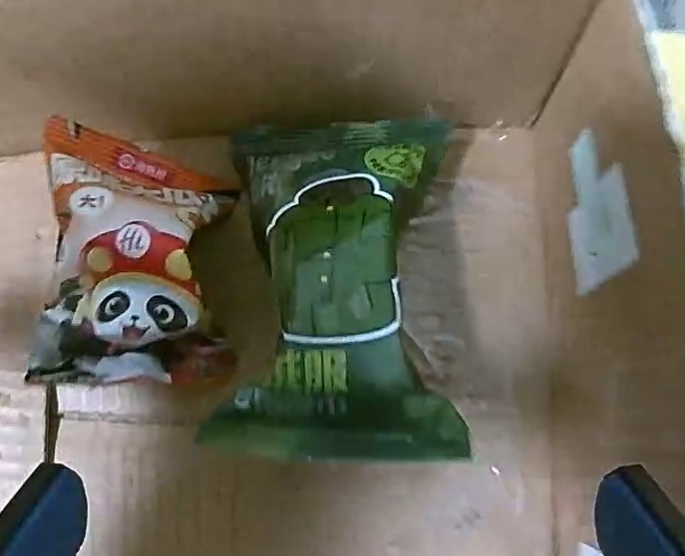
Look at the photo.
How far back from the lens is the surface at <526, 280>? Around 21.8 centimetres.
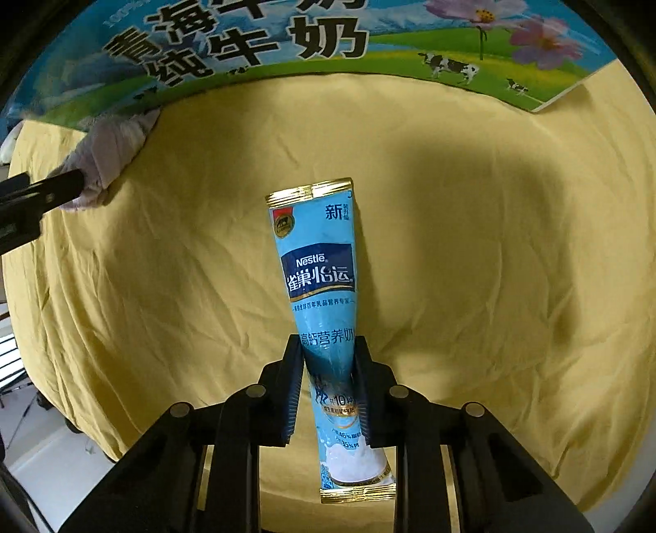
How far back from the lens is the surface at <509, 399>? Around 12.3 centimetres.
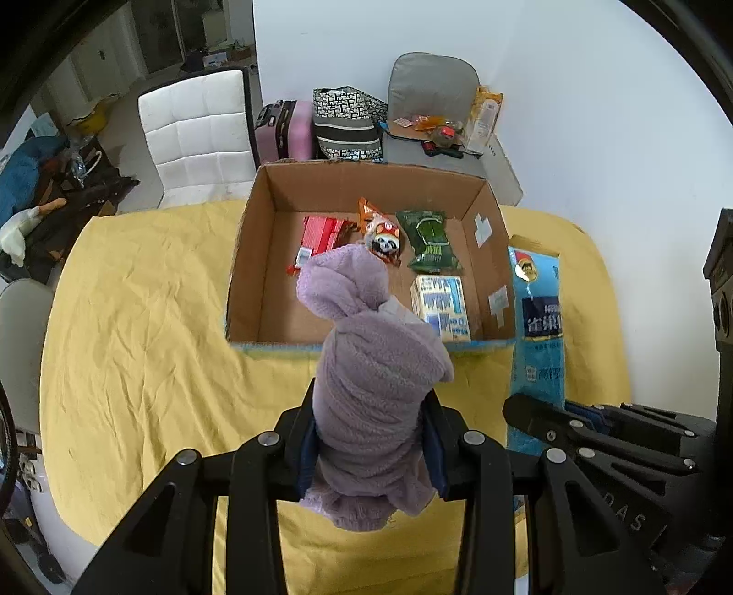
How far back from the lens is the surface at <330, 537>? Around 27.1 centimetres.
